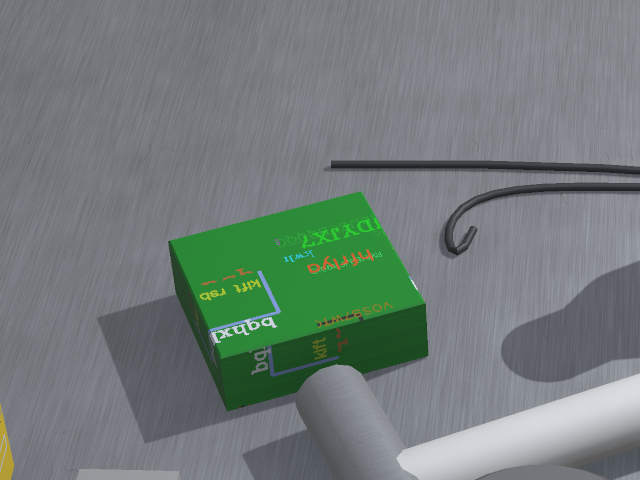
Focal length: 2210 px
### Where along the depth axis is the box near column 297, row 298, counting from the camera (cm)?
82.1 cm

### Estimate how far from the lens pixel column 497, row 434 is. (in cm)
76.1 cm

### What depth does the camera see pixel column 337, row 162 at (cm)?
92.5 cm

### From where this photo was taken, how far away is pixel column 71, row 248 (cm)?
89.9 cm

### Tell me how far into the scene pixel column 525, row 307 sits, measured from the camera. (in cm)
85.0 cm

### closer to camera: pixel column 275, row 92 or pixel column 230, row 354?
pixel column 230, row 354

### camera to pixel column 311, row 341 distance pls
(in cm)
80.8 cm

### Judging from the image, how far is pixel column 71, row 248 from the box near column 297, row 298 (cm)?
12.2 cm

